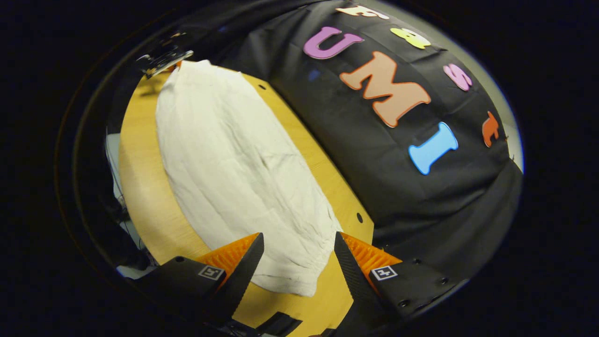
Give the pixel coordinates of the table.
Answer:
(140, 187)

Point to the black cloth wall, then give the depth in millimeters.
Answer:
[398, 187], 601 millimeters

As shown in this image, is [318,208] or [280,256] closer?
[280,256]

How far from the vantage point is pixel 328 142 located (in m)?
0.702

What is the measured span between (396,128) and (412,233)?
0.678 meters

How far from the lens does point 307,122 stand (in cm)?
72.2

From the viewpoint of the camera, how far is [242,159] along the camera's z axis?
0.303 meters

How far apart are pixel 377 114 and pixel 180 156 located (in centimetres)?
68.0

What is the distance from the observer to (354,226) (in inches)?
20.98

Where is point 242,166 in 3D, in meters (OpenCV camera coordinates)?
(-0.119, -0.013, 0.292)

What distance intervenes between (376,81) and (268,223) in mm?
702

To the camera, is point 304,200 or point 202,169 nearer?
point 202,169

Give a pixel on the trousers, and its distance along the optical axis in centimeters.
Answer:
(234,164), 28.0 centimeters

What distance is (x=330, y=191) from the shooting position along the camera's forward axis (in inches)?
21.28

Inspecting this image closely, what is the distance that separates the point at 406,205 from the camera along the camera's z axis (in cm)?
60.3

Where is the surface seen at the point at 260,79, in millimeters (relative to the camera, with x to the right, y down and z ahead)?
(-241, -646, 729)

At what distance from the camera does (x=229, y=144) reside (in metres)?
0.298

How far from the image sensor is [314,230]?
0.340m

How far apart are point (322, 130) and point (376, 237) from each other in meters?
0.749

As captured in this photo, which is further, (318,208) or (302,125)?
(302,125)
